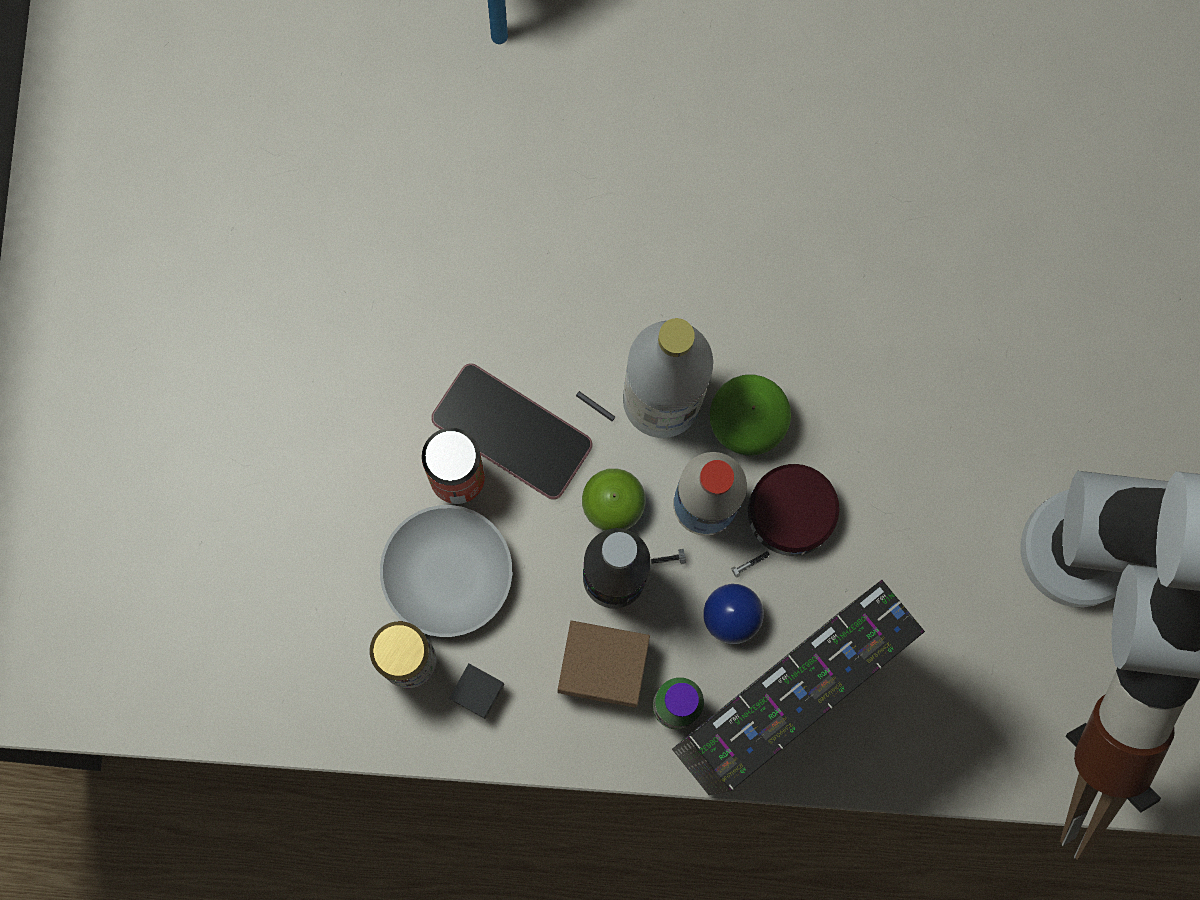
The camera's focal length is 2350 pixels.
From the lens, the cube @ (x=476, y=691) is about 2.18m away.
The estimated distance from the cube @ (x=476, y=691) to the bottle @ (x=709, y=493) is 0.30m.
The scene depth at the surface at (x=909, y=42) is 2.33m.
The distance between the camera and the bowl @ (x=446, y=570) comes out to 2.24m.
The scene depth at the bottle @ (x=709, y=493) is 2.08m.
